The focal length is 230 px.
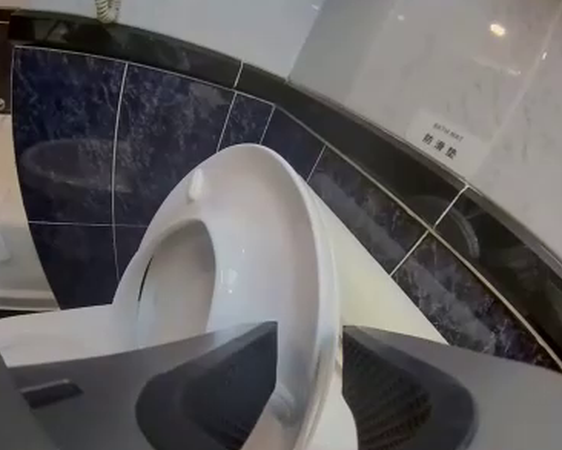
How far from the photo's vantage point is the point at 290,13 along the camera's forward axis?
385 mm

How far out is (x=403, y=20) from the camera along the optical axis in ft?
0.796

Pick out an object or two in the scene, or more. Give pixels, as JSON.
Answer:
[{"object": "toilet seat", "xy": [217, 246]}]

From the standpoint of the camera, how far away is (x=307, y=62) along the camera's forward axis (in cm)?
43.1

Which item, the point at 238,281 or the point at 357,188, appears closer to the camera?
the point at 238,281

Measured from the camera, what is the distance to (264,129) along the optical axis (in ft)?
1.864

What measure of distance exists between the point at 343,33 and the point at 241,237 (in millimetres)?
435

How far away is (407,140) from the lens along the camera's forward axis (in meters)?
0.260

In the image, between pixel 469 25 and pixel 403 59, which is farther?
pixel 403 59

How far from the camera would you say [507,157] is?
16.4 centimetres

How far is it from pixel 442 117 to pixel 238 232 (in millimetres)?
263

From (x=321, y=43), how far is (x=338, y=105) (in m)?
0.169

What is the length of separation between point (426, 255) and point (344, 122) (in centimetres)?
24.3

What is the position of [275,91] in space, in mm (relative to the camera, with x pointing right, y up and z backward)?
(-18, 316, -500)

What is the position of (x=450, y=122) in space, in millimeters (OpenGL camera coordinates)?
(195, 119, -211)

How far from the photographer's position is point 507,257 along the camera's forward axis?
16.7cm

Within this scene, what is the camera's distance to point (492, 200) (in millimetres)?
181

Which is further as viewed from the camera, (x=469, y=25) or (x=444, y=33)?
(x=444, y=33)
